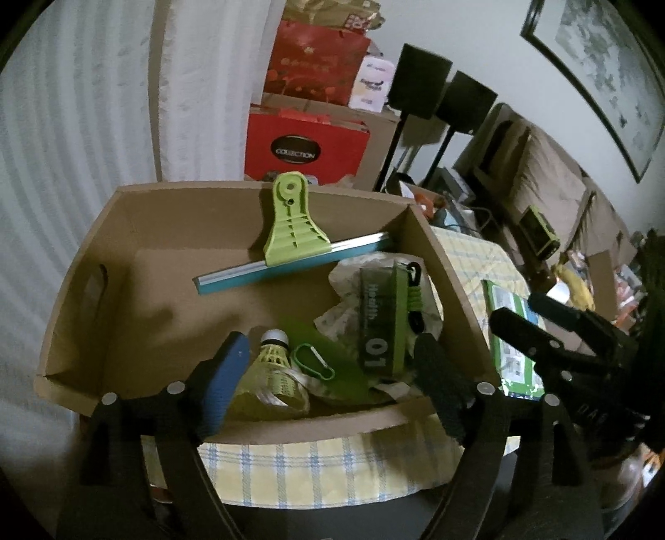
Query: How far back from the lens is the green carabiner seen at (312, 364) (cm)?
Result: 21.4
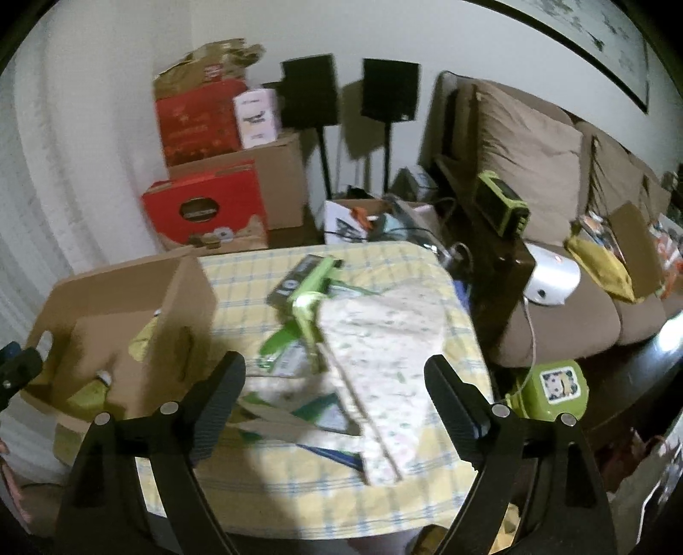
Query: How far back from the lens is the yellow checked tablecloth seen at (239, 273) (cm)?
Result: 38.8
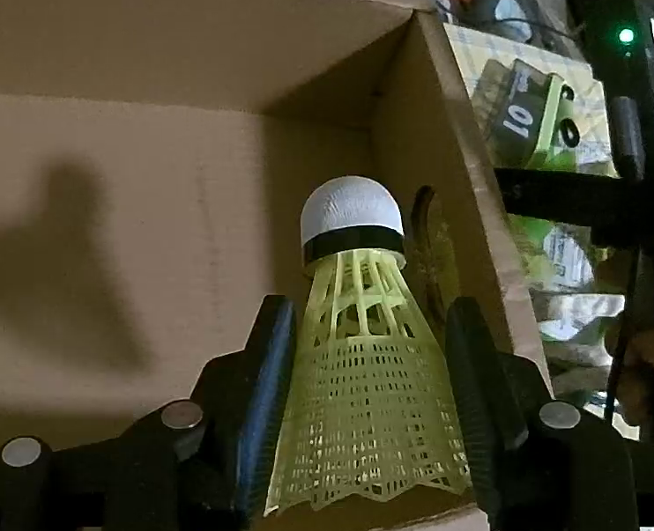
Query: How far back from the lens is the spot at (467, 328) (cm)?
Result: 10.7
